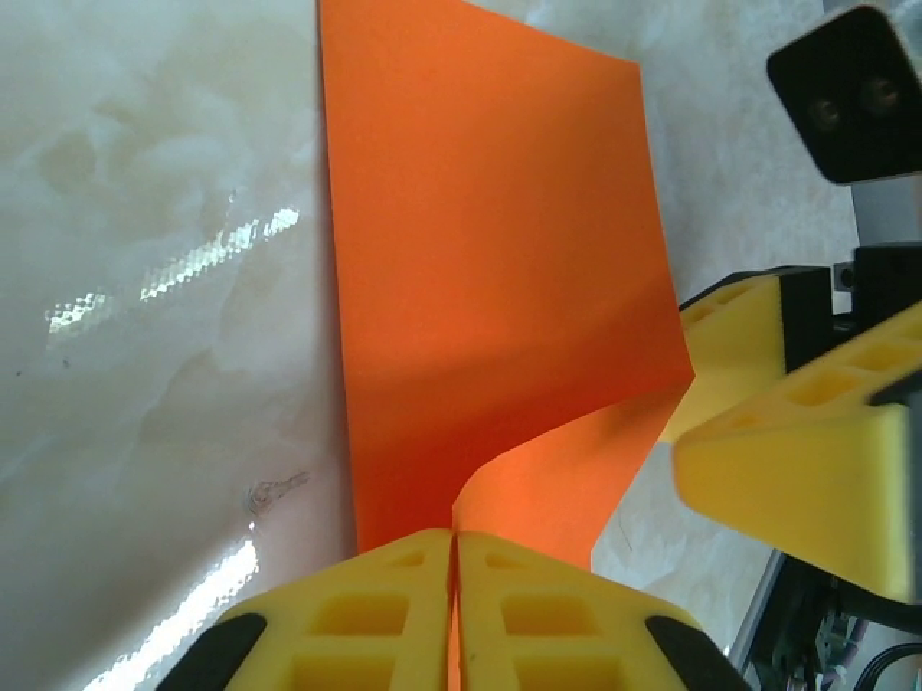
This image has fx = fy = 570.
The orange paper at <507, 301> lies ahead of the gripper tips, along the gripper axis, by 6.7 centimetres.
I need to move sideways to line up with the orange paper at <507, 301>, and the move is 1.3 centimetres to the right.
